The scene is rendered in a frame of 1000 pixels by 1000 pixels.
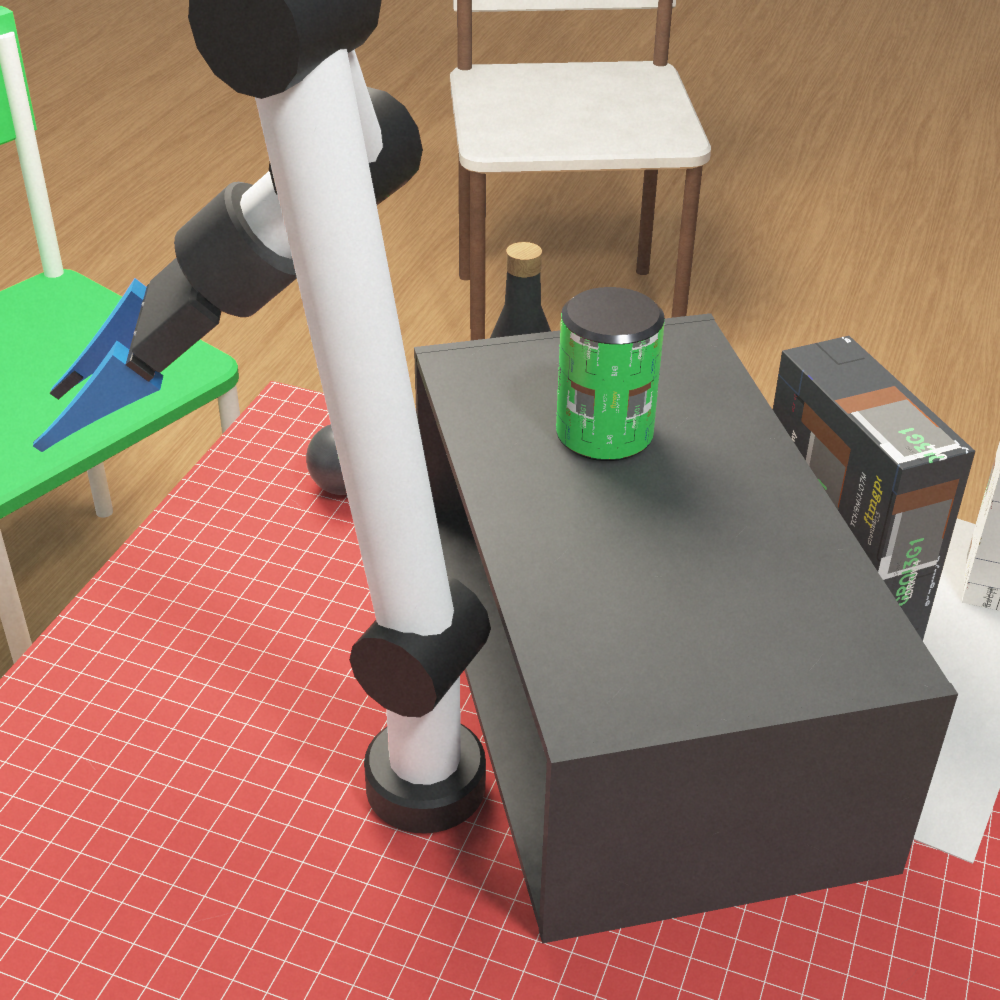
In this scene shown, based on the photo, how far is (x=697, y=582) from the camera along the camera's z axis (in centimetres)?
95.3

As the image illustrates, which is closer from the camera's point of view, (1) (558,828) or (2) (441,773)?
(1) (558,828)

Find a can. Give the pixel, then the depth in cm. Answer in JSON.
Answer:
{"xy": [608, 373], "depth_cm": 100.2}

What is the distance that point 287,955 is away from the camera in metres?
0.93

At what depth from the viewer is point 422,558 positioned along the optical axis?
0.88 m

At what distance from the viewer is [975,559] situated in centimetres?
117.2

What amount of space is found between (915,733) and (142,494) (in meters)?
1.78

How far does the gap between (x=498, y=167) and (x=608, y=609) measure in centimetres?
163.4

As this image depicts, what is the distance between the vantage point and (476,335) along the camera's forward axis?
264.8 cm

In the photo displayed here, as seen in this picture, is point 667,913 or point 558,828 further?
point 667,913

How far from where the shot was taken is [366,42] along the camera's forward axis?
403.8cm

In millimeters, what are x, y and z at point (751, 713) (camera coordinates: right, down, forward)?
(153, 130, 861)

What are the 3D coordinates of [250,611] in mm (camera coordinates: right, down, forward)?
(-209, 93, 1188)

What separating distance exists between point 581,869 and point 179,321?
0.43 m

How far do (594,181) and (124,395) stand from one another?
100.91 inches

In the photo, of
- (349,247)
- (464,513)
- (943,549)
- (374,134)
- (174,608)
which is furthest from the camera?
(464,513)

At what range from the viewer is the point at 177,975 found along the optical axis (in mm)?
921

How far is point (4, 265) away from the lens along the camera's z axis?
3.04 m
